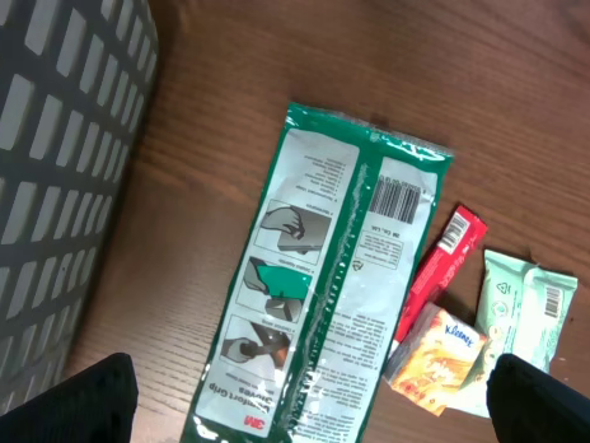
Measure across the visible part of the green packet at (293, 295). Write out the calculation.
Physical size ≈ 13.2 cm
Endpoints: (234, 276), (394, 330)
Apparent size = √((394 - 234)² + (330 - 276)²) = 169 px
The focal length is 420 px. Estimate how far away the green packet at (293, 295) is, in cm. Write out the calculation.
Distance = focal length · physical size / apparent size = 420 · 13.2 / 169 = 32.8 cm
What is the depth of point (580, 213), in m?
0.36
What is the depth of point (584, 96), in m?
0.36
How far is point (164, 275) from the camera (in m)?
0.33
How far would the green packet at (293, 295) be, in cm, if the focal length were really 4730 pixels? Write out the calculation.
Distance = focal length · physical size / apparent size = 4730 · 13.2 / 169 = 369.4 cm
